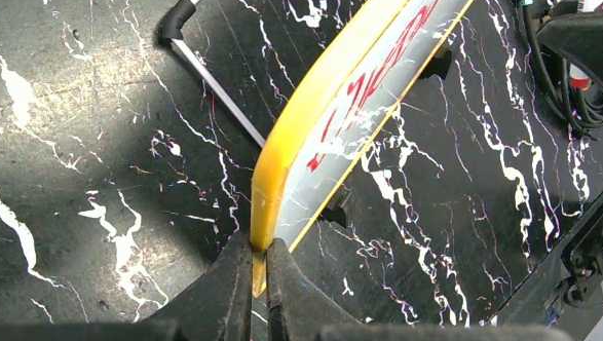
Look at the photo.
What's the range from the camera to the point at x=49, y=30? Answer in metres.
0.219m
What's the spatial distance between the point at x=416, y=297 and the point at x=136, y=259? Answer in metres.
0.233m
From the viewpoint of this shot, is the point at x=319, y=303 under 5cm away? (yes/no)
no
